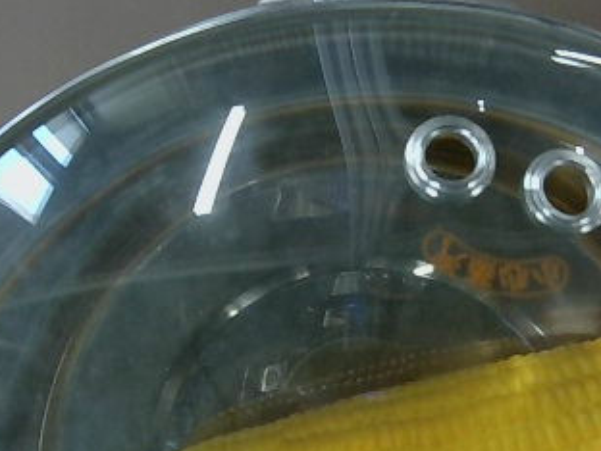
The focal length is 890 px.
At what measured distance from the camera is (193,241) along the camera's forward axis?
23.0 centimetres

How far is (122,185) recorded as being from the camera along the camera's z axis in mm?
196

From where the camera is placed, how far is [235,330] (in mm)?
256

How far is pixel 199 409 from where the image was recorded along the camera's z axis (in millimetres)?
259

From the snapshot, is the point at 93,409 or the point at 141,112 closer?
the point at 141,112

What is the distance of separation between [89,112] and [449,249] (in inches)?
4.41

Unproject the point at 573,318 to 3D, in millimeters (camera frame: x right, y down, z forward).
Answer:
(77, 26, 248)

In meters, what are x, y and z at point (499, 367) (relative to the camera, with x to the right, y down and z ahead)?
(0.051, 0.037, 0.227)

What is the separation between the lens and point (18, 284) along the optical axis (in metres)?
0.198

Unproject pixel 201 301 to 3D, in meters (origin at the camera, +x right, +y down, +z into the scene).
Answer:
(-0.027, 0.021, 0.247)

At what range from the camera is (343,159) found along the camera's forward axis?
219 mm

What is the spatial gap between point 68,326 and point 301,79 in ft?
0.279

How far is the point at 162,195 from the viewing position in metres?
0.207

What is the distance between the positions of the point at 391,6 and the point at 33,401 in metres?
0.128

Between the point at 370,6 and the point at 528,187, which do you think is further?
the point at 528,187

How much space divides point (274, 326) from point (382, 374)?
0.114ft

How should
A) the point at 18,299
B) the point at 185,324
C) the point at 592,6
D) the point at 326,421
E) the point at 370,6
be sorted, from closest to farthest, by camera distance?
the point at 370,6 → the point at 18,299 → the point at 326,421 → the point at 185,324 → the point at 592,6

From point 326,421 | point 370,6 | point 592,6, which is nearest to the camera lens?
point 370,6

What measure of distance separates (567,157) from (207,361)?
0.385 feet

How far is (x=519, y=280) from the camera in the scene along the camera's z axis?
24.9 cm

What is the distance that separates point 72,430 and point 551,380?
0.124 m

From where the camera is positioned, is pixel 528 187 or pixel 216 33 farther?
pixel 528 187

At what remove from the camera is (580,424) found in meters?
0.211
